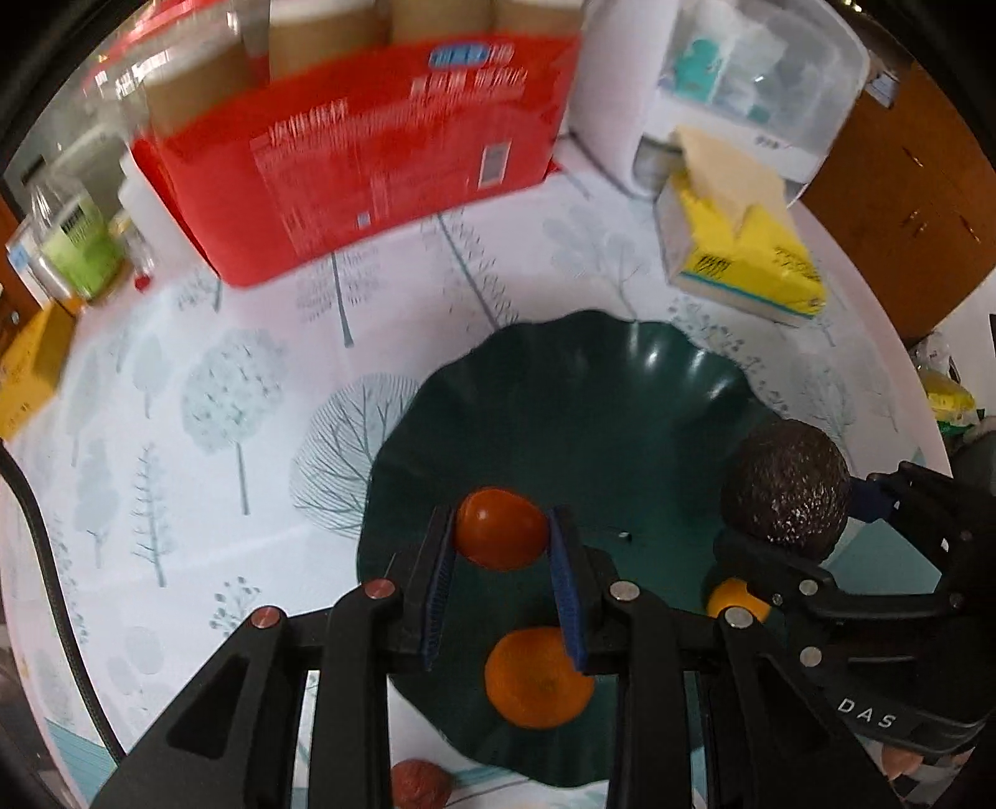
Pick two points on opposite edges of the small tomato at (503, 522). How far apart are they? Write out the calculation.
Real size: about 2.4 cm
Opposite edges: (494, 570), (510, 491)
Apparent size = sqrt((510 - 494)^2 + (570 - 491)^2) = 81 px
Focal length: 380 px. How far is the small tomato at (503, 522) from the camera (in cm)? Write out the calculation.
Depth = focal length * real size / apparent size = 380 * 2.4 / 81 = 11.3 cm
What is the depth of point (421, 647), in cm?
6.1
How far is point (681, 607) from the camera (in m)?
0.159
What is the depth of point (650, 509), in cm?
17.7
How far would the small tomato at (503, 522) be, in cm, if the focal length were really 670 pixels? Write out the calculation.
Depth = focal length * real size / apparent size = 670 * 2.4 / 81 = 19.9 cm
